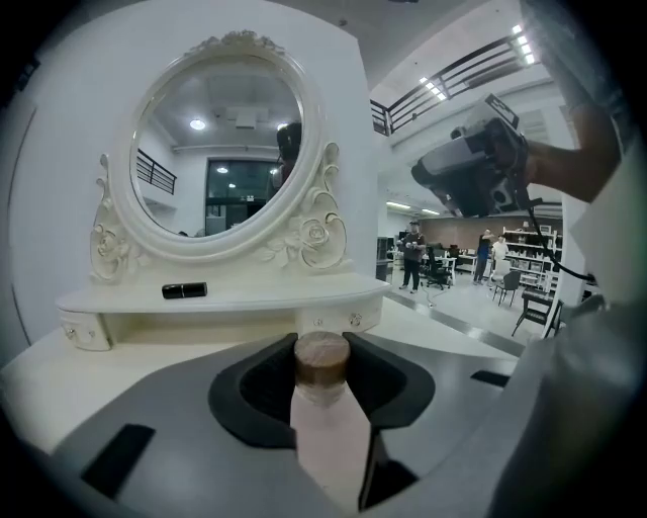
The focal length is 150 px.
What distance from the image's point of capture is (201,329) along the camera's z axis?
19.4 cm

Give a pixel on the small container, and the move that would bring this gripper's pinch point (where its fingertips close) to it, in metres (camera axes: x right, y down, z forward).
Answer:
(321, 377), offset (-0.008, 0.017, -0.033)

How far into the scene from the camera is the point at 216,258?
10.43 inches

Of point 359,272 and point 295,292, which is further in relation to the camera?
point 359,272

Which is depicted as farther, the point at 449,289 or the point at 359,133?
the point at 449,289

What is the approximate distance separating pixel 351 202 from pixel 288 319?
13.06 inches

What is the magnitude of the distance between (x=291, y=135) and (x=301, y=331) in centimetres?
43.8

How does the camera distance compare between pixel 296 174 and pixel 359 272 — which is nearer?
pixel 296 174

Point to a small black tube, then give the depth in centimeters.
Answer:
[184,290], 19.0 centimeters

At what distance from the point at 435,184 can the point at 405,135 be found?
2.82 meters

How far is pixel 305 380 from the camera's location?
7.9 centimetres

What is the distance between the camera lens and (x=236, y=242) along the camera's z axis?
0.28 metres

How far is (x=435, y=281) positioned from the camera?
3566 mm

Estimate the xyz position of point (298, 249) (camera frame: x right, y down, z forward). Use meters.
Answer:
(-0.051, -0.020, 0.331)

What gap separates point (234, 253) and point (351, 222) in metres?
0.30

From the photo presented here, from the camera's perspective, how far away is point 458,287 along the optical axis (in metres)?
3.19

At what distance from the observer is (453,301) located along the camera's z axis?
8.331 feet

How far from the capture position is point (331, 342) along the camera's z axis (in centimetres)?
9.0

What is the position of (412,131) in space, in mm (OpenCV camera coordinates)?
(1382, -1945, 1713)
